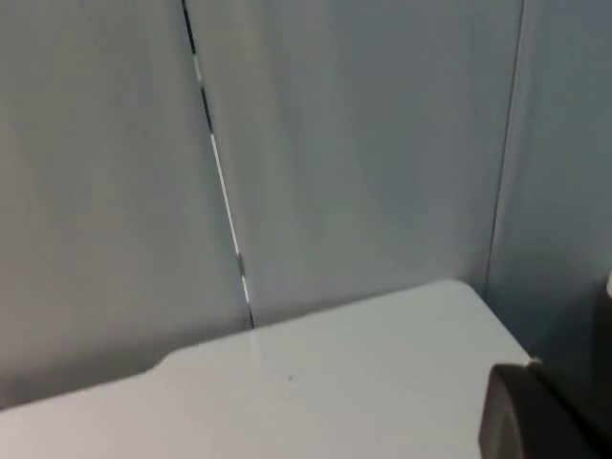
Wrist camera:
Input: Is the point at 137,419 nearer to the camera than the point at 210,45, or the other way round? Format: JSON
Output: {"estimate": "point at 210,45"}
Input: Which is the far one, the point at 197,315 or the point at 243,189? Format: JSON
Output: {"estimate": "point at 197,315"}
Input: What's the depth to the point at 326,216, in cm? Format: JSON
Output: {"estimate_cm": 82.1}
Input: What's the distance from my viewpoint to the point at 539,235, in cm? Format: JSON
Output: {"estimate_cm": 91.9}
